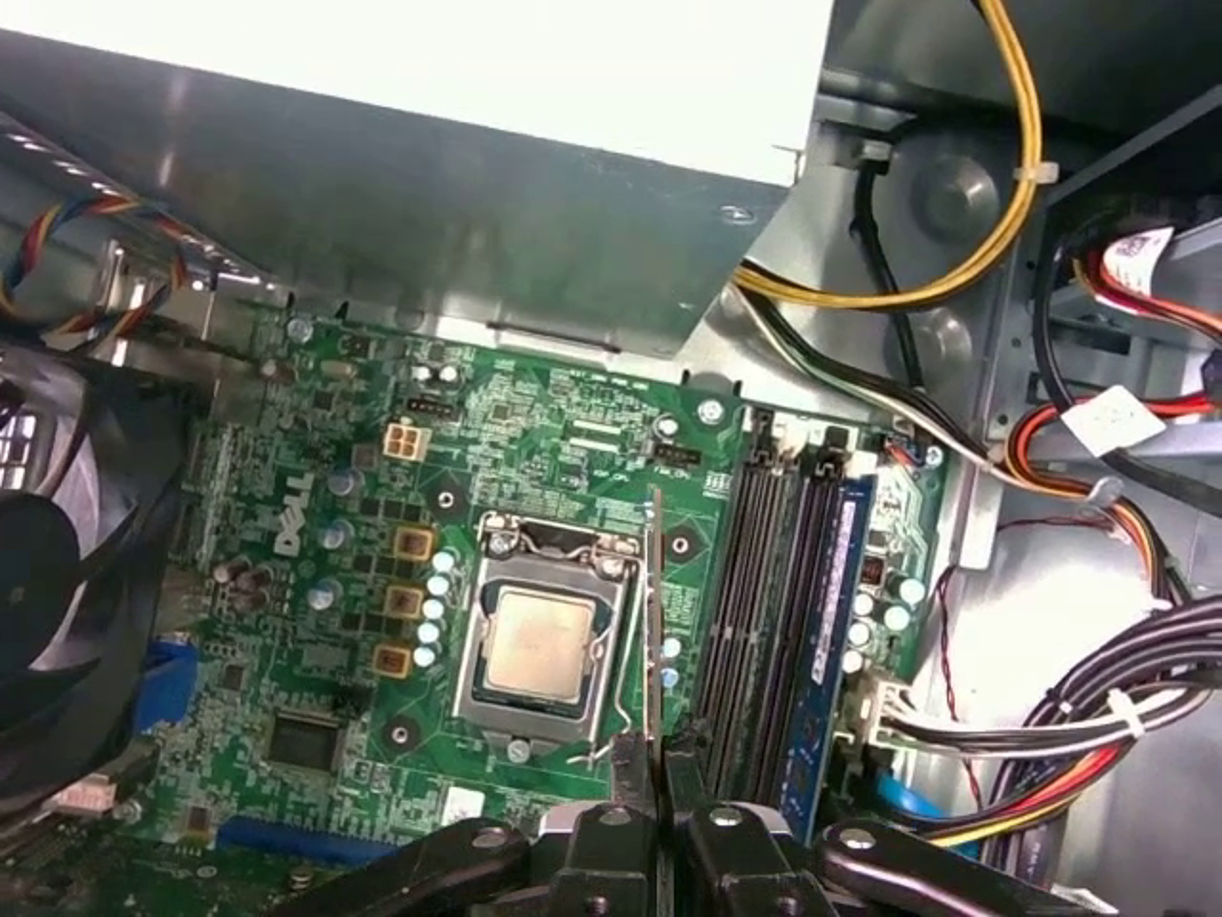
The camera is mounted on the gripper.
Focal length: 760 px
Question: Suppose I flip the picture like a mirror. Where does the fan land relative to the processor chip at <537, 644>: right or left?
Answer: right

Question: Which way must the camera pan, left or right, for the fan to arrive at the middle of the frame?
Answer: left

